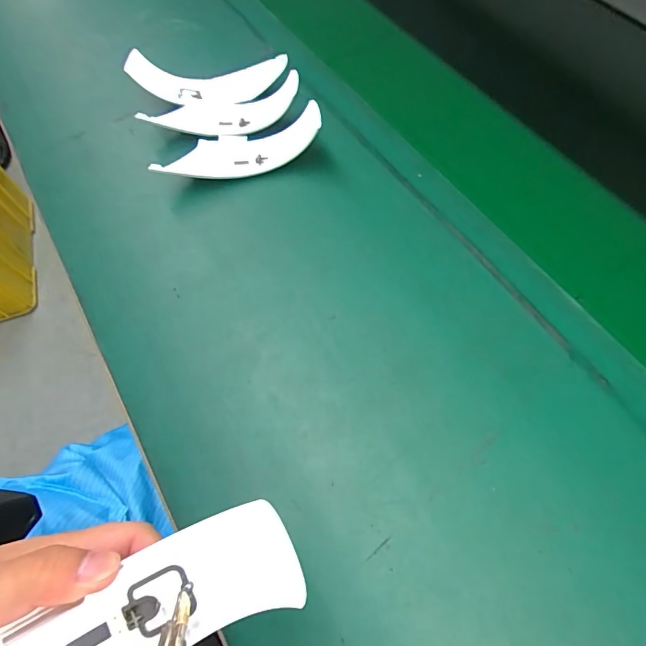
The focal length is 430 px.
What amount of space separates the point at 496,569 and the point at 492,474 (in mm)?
63

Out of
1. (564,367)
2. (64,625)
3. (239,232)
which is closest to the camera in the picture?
(64,625)

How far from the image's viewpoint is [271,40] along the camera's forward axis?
1.850 feet

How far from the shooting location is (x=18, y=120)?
1.739 feet

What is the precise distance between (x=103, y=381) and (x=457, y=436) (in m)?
1.097

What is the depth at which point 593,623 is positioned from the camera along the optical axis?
28.4cm

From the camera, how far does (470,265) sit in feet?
1.332

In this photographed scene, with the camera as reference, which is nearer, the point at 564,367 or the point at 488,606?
the point at 488,606

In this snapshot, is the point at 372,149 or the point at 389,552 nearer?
the point at 389,552

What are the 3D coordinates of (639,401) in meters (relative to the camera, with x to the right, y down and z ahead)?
(0.257, 0.064, 0.348)

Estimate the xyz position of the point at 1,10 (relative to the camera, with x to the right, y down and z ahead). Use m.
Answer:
(-0.510, -0.496, 0.679)

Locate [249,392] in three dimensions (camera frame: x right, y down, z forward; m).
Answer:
(-0.063, 0.060, 0.369)

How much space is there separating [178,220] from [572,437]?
0.422 metres

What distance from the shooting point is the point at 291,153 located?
461mm

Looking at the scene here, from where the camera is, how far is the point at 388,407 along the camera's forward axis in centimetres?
35.1

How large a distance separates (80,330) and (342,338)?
109.3 cm

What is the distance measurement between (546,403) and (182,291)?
1.101ft

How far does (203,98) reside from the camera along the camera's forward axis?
0.517 m

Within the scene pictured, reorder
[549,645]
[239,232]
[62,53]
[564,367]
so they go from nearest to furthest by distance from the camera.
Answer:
1. [549,645]
2. [564,367]
3. [239,232]
4. [62,53]

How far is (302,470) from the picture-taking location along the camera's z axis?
0.338m

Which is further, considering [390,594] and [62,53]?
[62,53]

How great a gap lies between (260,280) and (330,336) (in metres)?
0.090

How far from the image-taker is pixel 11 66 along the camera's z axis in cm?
60.4
